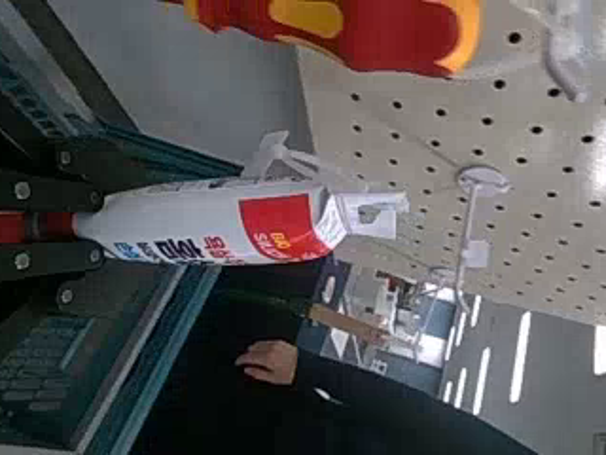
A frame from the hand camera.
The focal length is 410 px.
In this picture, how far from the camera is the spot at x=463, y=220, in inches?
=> 14
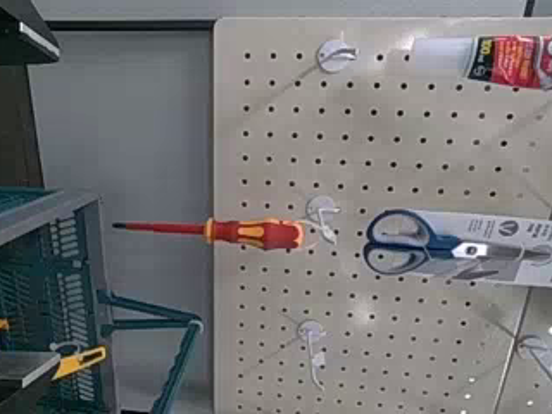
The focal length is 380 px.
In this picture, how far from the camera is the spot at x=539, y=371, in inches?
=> 20
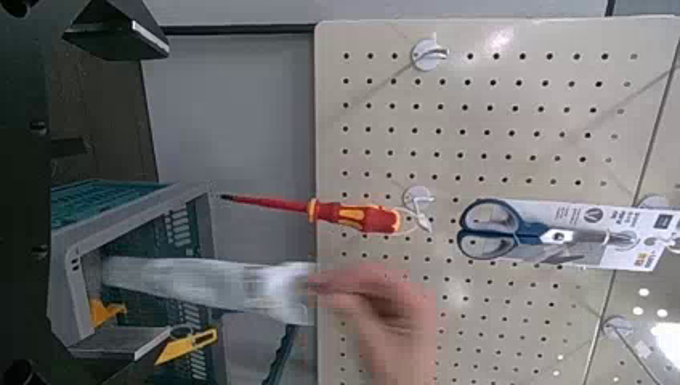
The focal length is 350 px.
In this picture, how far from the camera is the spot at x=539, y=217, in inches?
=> 14
